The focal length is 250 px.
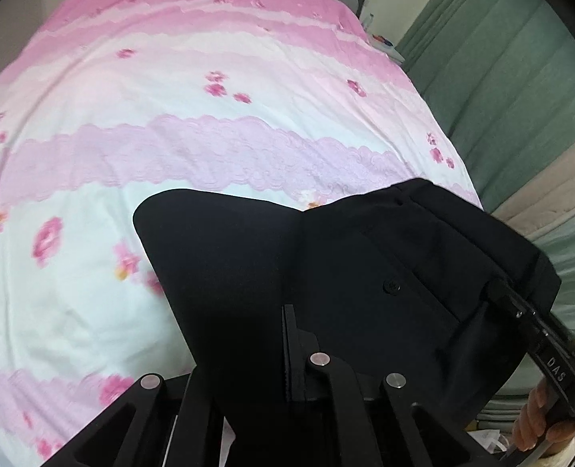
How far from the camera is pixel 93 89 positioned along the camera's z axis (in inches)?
11.71

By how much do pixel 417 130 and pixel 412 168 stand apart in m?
0.177

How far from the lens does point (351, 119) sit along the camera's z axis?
482 mm

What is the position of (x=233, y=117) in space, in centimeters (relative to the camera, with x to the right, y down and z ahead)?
(-8.5, -19.3, 36.8)

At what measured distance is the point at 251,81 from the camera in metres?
0.423

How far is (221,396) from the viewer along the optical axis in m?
0.065

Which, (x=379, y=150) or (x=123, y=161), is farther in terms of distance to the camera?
(x=379, y=150)

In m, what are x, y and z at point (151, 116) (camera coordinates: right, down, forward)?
(-0.218, -0.198, 0.326)

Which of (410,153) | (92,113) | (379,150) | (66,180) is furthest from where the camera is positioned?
(410,153)

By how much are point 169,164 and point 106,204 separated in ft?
0.353

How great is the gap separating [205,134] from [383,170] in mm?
339

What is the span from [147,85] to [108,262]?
32.6 cm

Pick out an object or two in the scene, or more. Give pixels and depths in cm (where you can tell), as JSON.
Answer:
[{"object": "pink floral bedspread", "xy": [194, 98], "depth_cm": 35.8}, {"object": "black pants", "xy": [355, 266]}, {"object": "button", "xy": [391, 287]}]

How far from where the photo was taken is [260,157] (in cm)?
36.4

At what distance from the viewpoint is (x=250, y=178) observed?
35.0 cm

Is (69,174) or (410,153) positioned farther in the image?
(410,153)

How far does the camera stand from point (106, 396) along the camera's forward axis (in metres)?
0.196

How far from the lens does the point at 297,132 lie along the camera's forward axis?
411 mm
